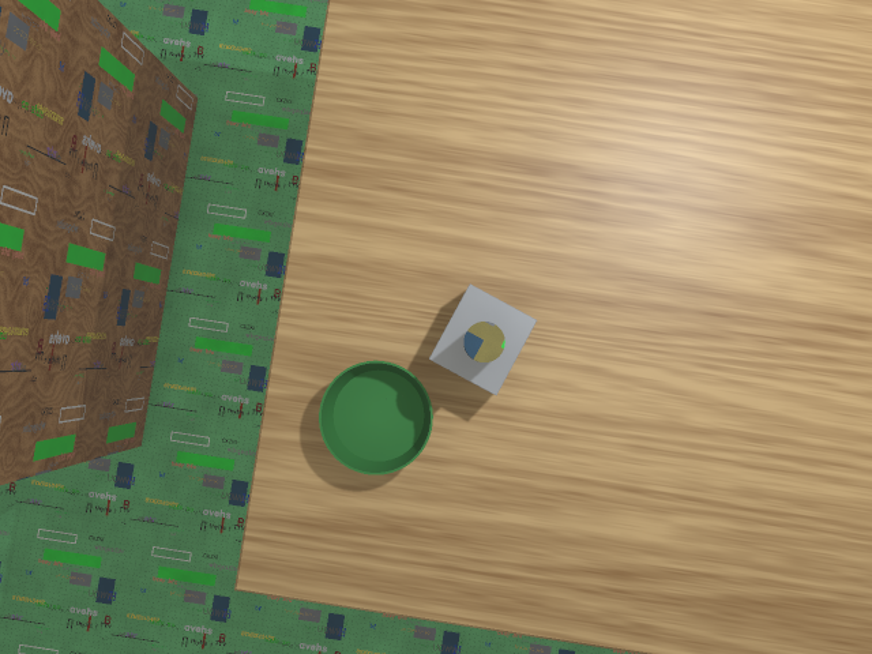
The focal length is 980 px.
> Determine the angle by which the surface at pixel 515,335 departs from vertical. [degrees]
90
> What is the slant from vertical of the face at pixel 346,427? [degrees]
90
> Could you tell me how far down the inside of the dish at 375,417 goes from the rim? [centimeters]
3
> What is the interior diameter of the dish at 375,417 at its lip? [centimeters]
9
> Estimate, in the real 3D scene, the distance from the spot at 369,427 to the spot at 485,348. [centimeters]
15
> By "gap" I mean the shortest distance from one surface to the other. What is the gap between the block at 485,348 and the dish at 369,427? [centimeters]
2
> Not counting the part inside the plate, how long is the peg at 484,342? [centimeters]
5
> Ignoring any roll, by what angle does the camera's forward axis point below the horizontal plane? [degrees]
88
